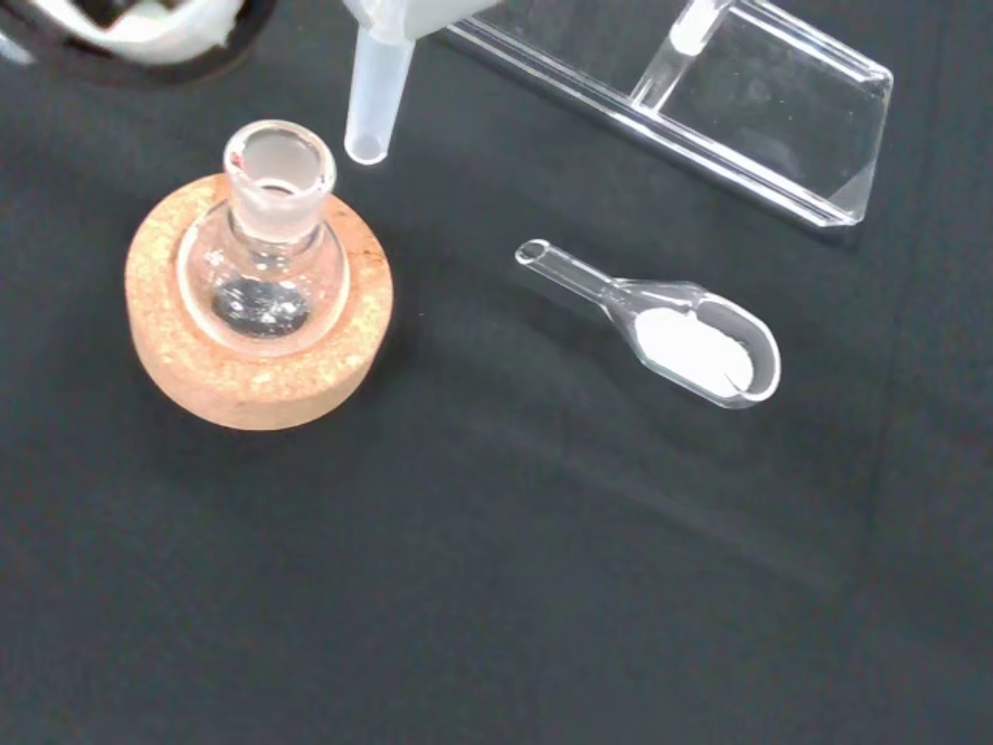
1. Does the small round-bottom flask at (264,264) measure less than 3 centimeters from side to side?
nope
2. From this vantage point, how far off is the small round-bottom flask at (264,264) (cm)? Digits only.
26.8
